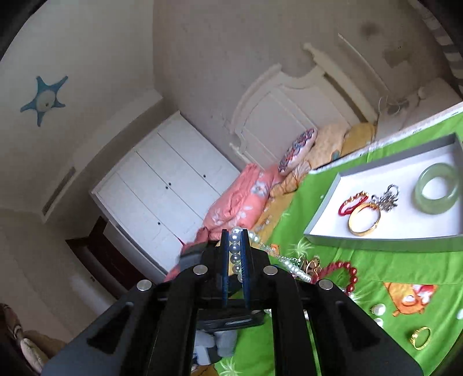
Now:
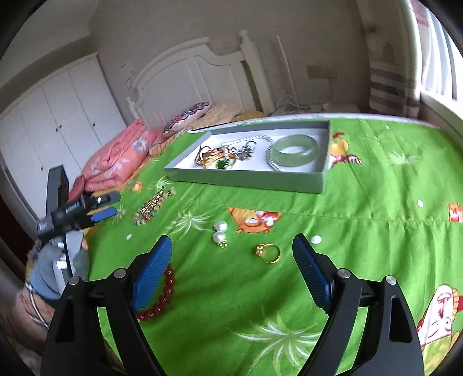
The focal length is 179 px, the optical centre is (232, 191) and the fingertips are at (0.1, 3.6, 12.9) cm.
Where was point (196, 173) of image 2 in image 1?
[343, 241]
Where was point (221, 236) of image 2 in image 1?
[381, 323]
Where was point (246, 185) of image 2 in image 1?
[400, 251]
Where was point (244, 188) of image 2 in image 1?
[398, 253]
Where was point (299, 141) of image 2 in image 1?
[438, 172]
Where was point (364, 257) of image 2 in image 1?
out of view
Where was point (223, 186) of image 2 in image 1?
[375, 251]
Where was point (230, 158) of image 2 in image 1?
[373, 209]
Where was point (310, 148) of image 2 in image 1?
[455, 183]
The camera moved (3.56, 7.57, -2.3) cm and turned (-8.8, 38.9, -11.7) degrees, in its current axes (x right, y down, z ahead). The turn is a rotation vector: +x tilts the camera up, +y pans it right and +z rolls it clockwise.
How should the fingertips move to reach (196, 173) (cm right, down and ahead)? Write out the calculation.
Match in image 1: (343, 241)
Lens distortion: too large to triangulate
Depth by eye ≈ 29.0 cm
Right of the camera ≈ -6.0 cm
Down from the camera ≈ -2.9 cm
From the fingertips = (right, down, depth) - fingertips = (-6.0, -2.9, 29.0) - (0.1, 3.6, 12.9) = (-6.1, -6.5, 16.1) cm
If I closed now, would that point be between the fingertips? no
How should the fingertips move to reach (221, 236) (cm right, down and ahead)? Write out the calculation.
Match in image 1: (381, 323)
Lens distortion: too large to triangulate
Depth by eye ≈ 18.6 cm
Right of the camera = (x - centre x) × depth / focal length = (221 - 232) × 18.6 / 179 = -1.1 cm
Down from the camera = (y - centre y) × depth / focal length = (236 - 191) × 18.6 / 179 = 4.7 cm
From the fingertips = (right, down, depth) - fingertips = (-1.1, 4.7, 18.6) - (0.1, 3.6, 12.9) = (-1.2, 1.1, 5.7) cm
If I closed now, would that point be between the fingertips? no
